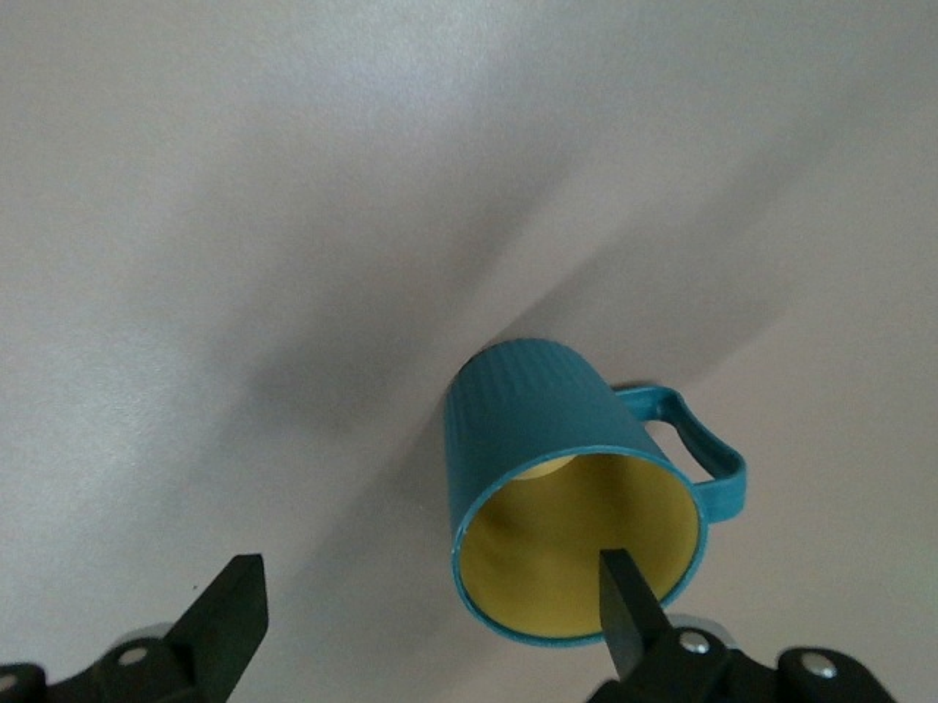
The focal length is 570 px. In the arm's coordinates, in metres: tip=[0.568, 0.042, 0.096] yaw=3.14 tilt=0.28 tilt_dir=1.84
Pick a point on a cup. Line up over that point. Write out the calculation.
Cup: pixel (550, 425)
Going straight down, the gripper lands at: (428, 397)
Error right in the image ~ 0.039 m
Error up in the image ~ 0.026 m (measured in the arm's xy plane; from this camera angle, the point appears below the landing spot)
Image right, in the arm's axes = (cos(yaw), sin(yaw)) = (cos(3.14), sin(3.14)) = (-1.000, 0.002)
Image up, in the arm's axes = (-sin(yaw), cos(yaw)) = (-0.002, -1.000)
Move = error right * image right + error up * image up = 0.039 * (-1.000, 0.002) + 0.026 * (-0.002, -1.000) = (-0.039, -0.026) m
Target = tip + move = (0.568, 0.042) + (-0.039, -0.026) = (0.529, 0.016) m
Distance to move = sqrt((-0.039)**2 + (-0.026)**2) = 0.047 m
Lined up before moving (within 0.02 m)? 0.047 >= 0.02, so no
